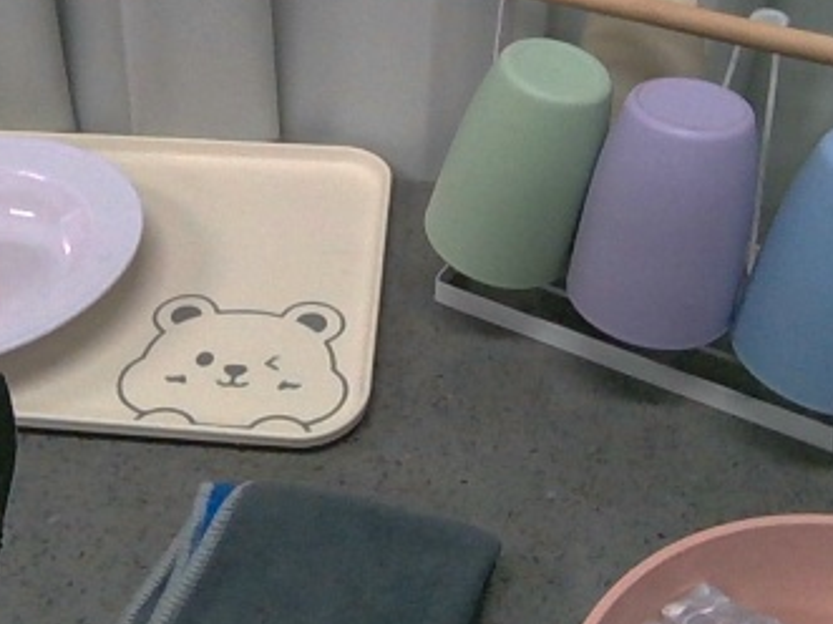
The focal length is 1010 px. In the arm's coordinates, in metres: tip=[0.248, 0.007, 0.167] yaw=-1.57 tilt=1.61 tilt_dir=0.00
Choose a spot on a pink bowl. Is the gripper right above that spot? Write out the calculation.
Pink bowl: at (728, 554)
Where the gripper would land: below the image
Offset right in the image ≈ 0.110 m
Offset up in the image ≈ 0.137 m
Image right, in the arm's axes = (cos(yaw), sin(yaw)) = (cos(-1.57), sin(-1.57)) = (0.001, -1.000)
Image up, in the arm's axes = (-sin(yaw), cos(yaw)) = (1.000, 0.001)
Move = offset right × image right + offset up × image up = 0.110 × (0.001, -1.000) + 0.137 × (1.000, 0.001) = (0.137, -0.110) m
Target = tip + move = (0.248, 0.007) + (0.137, -0.110) = (0.385, -0.103) m
Distance to move = √(0.137² + (-0.110)²) = 0.176 m
Lined up (within 0.02 m)? 0.176 ≥ 0.02, so no
